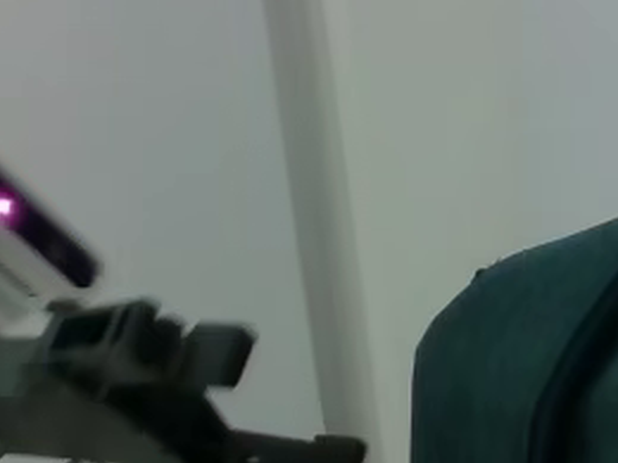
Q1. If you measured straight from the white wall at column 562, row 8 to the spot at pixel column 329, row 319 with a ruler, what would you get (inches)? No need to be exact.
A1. 18 inches

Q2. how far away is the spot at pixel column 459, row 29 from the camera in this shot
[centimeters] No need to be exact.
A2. 104 centimeters

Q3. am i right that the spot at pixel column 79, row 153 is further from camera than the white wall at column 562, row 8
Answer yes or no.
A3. Yes

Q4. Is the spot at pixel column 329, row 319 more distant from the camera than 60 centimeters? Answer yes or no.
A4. Yes

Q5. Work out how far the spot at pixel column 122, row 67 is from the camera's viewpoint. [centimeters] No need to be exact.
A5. 128 centimeters

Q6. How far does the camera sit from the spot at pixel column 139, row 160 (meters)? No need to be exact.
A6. 1.28 meters

